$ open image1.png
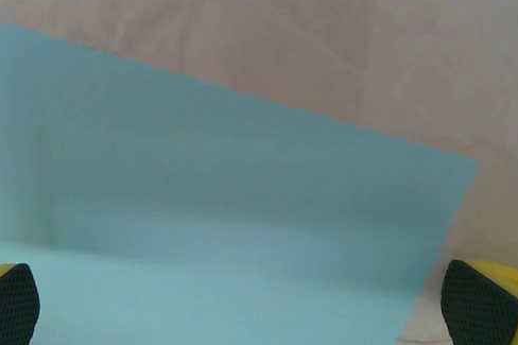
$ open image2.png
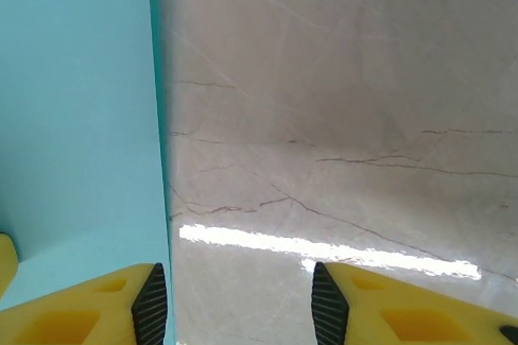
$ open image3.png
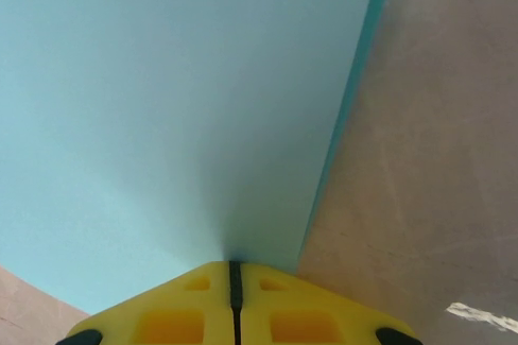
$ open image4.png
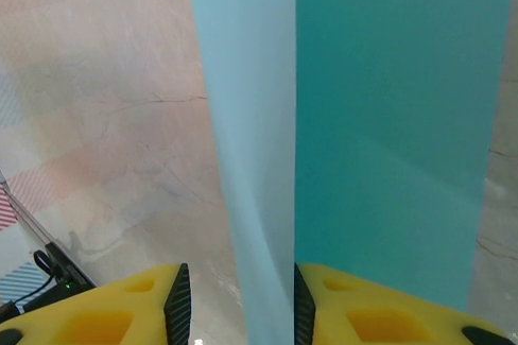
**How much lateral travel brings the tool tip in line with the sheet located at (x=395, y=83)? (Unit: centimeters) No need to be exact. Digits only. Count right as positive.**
4

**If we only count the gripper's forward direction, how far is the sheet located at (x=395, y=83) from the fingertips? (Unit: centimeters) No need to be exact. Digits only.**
3

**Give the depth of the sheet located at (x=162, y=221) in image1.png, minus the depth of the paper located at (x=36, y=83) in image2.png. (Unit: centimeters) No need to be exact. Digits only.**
-4

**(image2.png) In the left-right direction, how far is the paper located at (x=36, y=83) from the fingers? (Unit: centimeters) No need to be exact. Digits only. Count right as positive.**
-7

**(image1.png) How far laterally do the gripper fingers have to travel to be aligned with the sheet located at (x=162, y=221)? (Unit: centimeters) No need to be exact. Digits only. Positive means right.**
-2

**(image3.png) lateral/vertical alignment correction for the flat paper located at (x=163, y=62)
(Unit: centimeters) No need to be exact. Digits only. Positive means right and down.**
(-1, -5)

